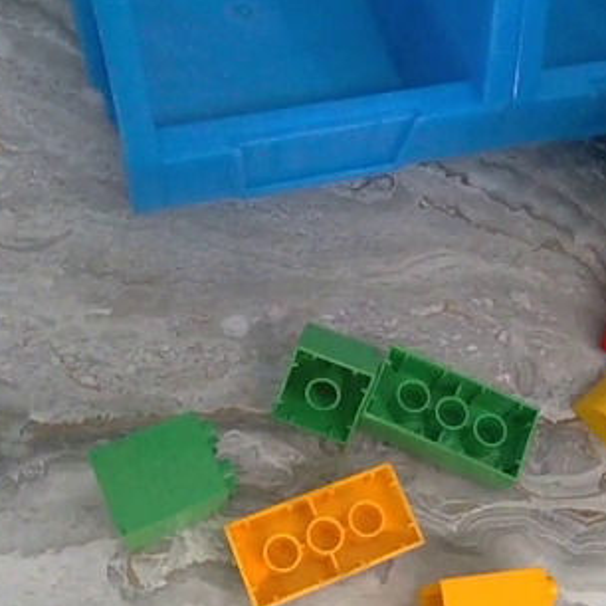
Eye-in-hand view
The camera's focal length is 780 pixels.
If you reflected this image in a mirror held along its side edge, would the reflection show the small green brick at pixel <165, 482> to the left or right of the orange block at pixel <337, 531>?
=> right
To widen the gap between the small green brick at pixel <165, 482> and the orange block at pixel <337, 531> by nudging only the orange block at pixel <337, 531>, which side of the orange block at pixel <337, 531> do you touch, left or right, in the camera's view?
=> left
